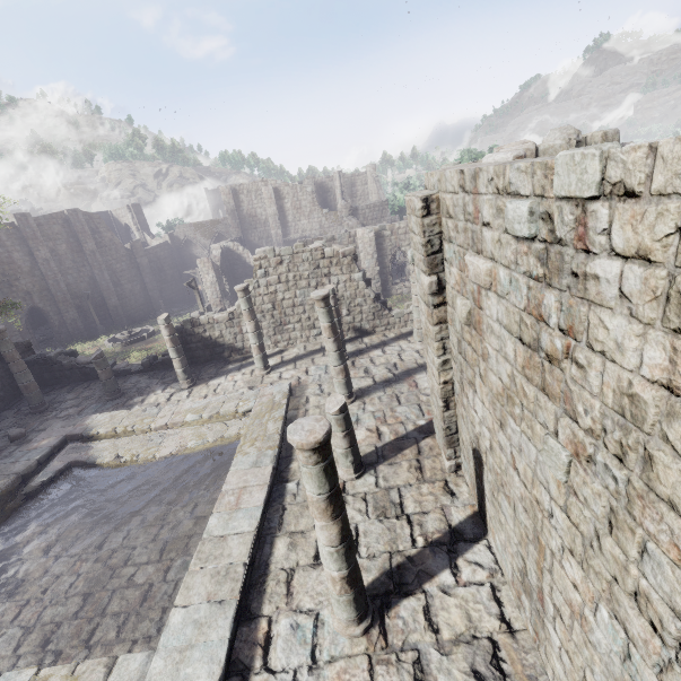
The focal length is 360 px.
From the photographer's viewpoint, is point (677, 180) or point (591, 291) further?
point (591, 291)

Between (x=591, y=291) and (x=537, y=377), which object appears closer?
(x=591, y=291)

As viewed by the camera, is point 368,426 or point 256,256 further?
point 256,256

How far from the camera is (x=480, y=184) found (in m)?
4.72

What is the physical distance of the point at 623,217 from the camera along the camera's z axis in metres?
2.53

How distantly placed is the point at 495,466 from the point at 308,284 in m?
12.9

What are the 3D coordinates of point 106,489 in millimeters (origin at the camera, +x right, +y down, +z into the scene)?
(-7053, 4496, 11087)

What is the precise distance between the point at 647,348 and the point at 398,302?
2648 cm

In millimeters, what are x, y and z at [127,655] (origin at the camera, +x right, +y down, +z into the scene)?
(-3533, 5218, 6090)

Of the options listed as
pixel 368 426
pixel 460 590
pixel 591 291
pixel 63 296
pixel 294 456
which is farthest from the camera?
pixel 63 296

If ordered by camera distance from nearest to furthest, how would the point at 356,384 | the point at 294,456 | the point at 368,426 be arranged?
the point at 294,456
the point at 368,426
the point at 356,384

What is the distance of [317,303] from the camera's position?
11.2 m

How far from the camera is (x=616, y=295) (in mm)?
2722

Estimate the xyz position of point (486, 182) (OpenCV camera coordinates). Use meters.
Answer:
(1.86, -2.02, 4.55)

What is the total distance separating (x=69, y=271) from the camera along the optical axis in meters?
36.2

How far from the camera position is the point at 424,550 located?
7.26 meters

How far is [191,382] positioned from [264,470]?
26.4ft

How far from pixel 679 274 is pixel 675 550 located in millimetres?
1950

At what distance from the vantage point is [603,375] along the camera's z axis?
118 inches

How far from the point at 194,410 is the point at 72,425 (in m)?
4.86

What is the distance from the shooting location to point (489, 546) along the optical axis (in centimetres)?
712

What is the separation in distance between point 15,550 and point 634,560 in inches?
510

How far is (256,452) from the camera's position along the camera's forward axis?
10310 mm
